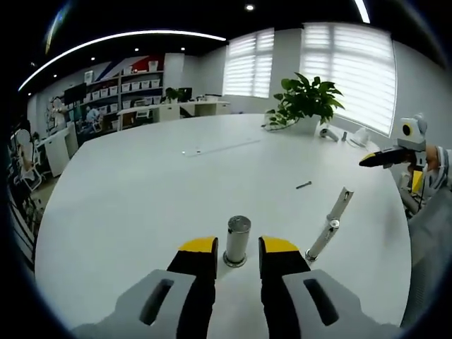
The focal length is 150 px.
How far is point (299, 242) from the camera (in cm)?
17.1
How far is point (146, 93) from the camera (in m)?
3.74
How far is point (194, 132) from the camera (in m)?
0.60
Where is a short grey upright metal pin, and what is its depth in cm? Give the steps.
Position in the image: (236, 238)
Edge pixels: (226, 239), (247, 242)
Apparent span = sqrt((247 - 226)^2 + (242 - 239)^2) = 21 px
Actual span: about 1.8 cm
Depth = focal length * actual span / apparent span = 150 * 1.8 / 21 = 12.9 cm
